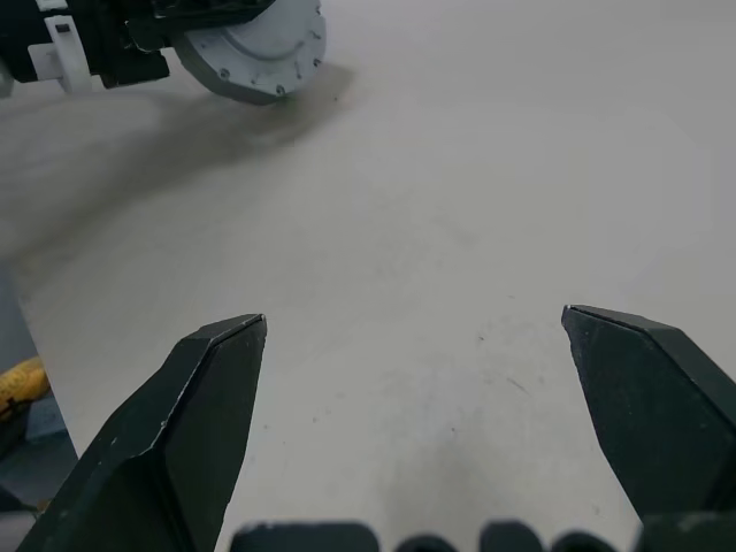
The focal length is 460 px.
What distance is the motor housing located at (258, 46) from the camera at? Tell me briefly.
Maybe 25 cm.

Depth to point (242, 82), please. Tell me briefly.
Looks like 25 cm.

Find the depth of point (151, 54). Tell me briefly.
23 cm.

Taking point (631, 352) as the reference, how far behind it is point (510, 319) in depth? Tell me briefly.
The gap is 11 cm.

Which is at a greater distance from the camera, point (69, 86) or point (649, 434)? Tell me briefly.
The farther one is point (69, 86).

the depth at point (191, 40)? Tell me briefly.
That's 23 cm.

